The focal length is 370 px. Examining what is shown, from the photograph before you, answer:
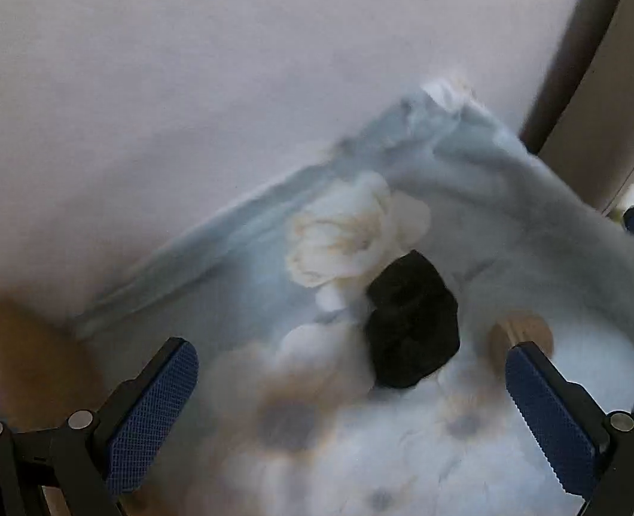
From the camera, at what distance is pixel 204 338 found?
261 mm

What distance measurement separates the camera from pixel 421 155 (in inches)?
11.73

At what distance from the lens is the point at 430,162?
297 millimetres

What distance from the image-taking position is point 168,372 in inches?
3.65

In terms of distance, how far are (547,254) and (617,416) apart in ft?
0.784

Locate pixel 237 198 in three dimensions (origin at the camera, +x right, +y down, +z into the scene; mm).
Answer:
(-52, -39, 236)

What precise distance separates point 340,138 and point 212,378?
19.8cm

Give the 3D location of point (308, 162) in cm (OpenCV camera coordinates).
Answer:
(-0.6, -6.7, 25.3)

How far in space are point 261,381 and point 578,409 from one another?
229mm

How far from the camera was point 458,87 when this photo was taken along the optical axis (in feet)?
0.929

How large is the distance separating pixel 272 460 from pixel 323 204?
200 millimetres

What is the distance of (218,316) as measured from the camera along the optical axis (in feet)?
0.876

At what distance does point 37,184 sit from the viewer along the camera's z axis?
13.4 centimetres

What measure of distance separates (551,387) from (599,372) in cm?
23.1

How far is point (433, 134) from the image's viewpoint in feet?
0.953

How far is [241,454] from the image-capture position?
0.791ft

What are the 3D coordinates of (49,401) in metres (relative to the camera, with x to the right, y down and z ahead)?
(-0.152, 0.079, 0.155)

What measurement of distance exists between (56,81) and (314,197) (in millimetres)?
205
